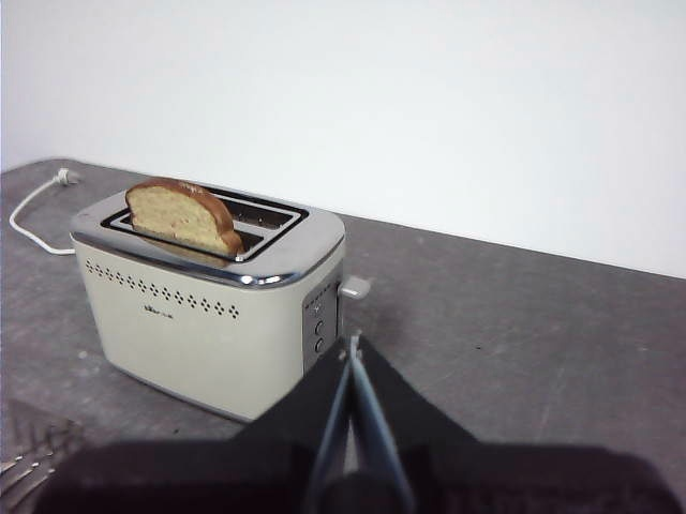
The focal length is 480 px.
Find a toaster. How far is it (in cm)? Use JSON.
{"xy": [220, 331], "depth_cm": 40.9}
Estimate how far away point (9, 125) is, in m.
1.108
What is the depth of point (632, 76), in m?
0.650
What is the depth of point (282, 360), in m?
0.421
